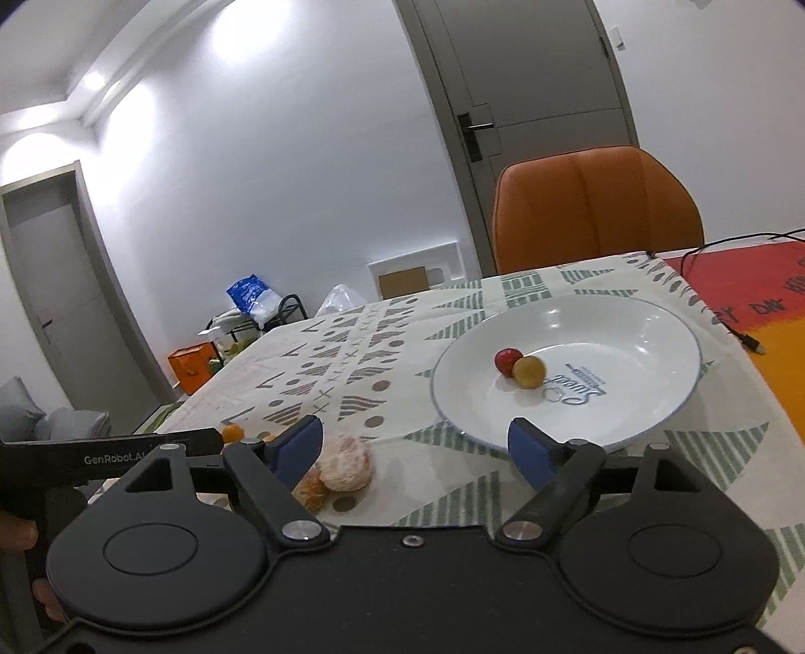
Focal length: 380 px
**Would the test x < width / 2 evaluate to true for the white plate near (x=622, y=359)?**
No

**The yellow-green fruit near (x=529, y=369) lands on which side, right or left, if the image is flipped top-to-bottom?**
Right

